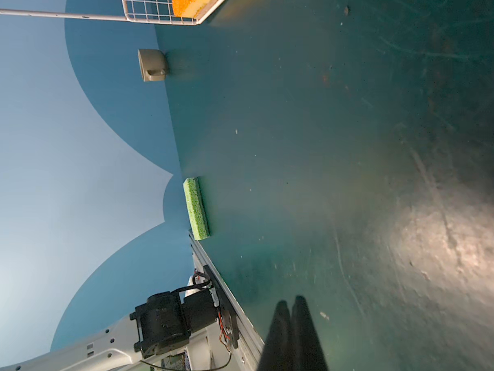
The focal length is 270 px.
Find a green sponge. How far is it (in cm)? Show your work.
Pixel: (197, 217)
Edge pixels: (189, 178), (202, 239)
Size in the image = √((202 − 189)² + (239 − 178)²) = 62 px
Real size ≈ 11.6 cm
Distance = focal length × real size / size in the image = 270 × 11.6 / 62 = 50.5 cm
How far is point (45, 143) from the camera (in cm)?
65.5
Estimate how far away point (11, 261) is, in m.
0.639
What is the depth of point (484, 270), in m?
0.103
